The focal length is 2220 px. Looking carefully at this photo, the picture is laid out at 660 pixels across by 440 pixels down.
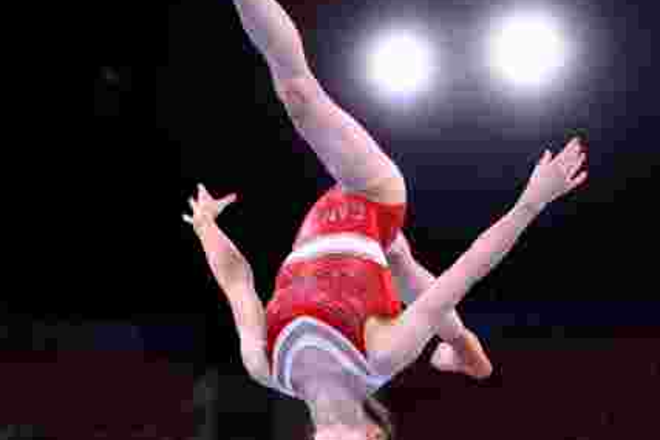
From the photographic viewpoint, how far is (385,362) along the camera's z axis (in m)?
6.63

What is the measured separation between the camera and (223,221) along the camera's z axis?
73.5 feet

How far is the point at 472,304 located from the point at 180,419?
3.84 m

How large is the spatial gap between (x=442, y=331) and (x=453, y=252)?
15.8 meters

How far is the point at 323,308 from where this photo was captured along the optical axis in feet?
21.9

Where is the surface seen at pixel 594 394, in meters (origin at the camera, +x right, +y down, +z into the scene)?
(2.63, 1.74, 22.07)

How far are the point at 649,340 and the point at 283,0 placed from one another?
653 cm

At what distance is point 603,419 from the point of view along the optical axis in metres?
21.4

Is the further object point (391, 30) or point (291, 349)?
point (391, 30)

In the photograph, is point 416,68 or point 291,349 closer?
point 291,349

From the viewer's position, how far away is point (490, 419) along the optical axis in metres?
21.8

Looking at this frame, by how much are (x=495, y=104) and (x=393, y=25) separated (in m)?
1.24

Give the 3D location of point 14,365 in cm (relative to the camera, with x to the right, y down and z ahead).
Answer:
(-322, 148, 2263)

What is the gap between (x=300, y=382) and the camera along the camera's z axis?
6766mm

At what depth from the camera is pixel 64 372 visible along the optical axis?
22.8m

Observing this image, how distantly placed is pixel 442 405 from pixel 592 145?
3045mm

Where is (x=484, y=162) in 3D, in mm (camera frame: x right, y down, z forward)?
(1470, -543, 21204)

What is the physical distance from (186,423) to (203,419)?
19cm

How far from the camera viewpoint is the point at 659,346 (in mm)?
23143

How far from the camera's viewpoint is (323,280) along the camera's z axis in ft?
22.3
